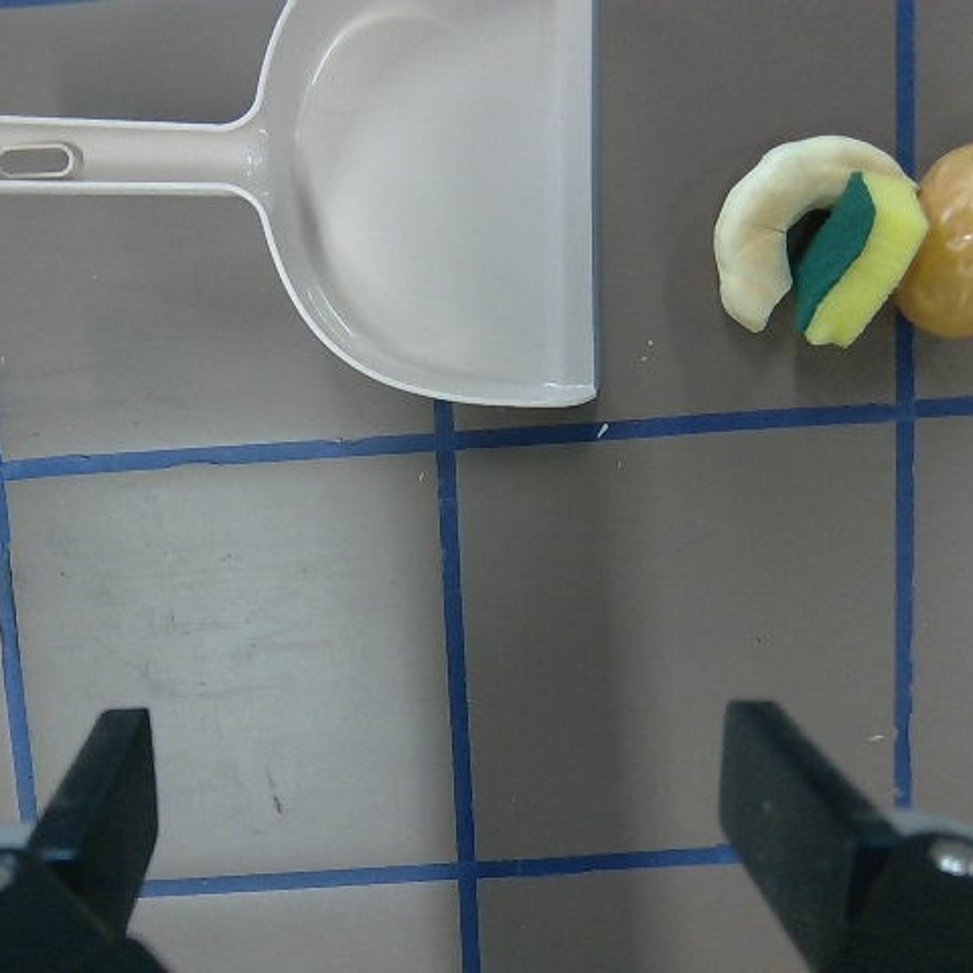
If the robot finishes with the dustpan handle and moves on to the yellow-and-green sponge, is its sideways motion in the image to the right or left? Answer: Right.
Rotate the picture 90 degrees clockwise. Does the dustpan handle end up above or below the yellow-and-green sponge? Answer: Above.
